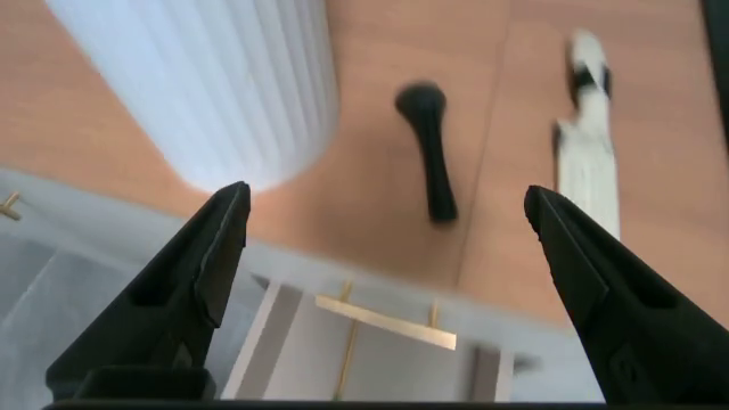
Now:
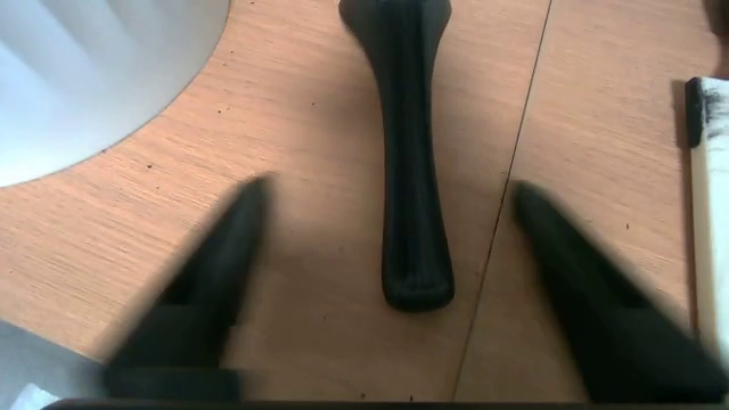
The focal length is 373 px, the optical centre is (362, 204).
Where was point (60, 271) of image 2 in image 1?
[280, 229]
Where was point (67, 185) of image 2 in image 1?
[274, 193]
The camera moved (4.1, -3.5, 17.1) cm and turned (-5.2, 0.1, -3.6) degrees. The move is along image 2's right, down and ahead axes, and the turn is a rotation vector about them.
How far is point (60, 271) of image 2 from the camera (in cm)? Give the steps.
Same point in image 1: (280, 229)
Lens distortion: small
Corrected for the turn = (280, 229) rotated by (5.2, -0.1, 3.6) degrees = (279, 190)
Shift in x = 279 - 60 = 219 px
Pixels from centre = 279 - 362 = -83 px
Depth = (focal length * move right - pixels from centre * move ahead) / shift = (373 * 4.1 - (-83) * 17.1) / 219 = (1529.3 - (-1419.3)) / 219 = 2948.6 / 219 = 13.5 cm
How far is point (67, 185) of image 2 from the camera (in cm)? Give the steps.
Same point in image 1: (274, 193)
Lens distortion: small
Corrected for the turn = (274, 193) rotated by (5.2, -0.1, 3.6) degrees = (275, 153)
Shift in x = 275 - 67 = 208 px
Pixels from centre = 275 - 362 = -87 px
Depth = (focal length * move right - pixels from centre * move ahead) / shift = (373 * 4.1 - (-87) * 17.1) / 208 = (1529.3 - (-1487.7)) / 208 = 3017 / 208 = 14.5 cm
